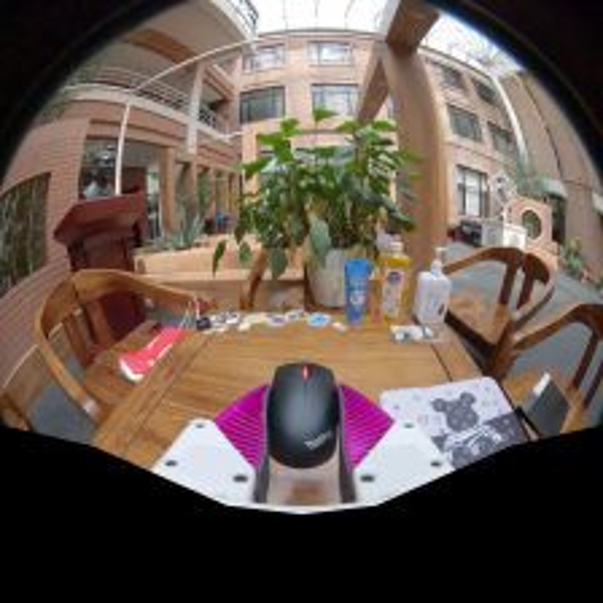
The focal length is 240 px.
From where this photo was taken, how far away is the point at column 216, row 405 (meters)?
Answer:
The camera is 0.342 meters from the point at column 216, row 405.
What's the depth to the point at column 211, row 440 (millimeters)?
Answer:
Roughly 88 millimeters.
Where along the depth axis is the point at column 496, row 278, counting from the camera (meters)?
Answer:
Somewhere near 2.755 meters.
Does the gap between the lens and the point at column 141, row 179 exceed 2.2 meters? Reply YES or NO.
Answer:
YES
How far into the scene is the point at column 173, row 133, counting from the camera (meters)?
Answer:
About 4.030 meters from the camera.
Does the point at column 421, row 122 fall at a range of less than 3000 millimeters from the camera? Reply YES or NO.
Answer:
YES
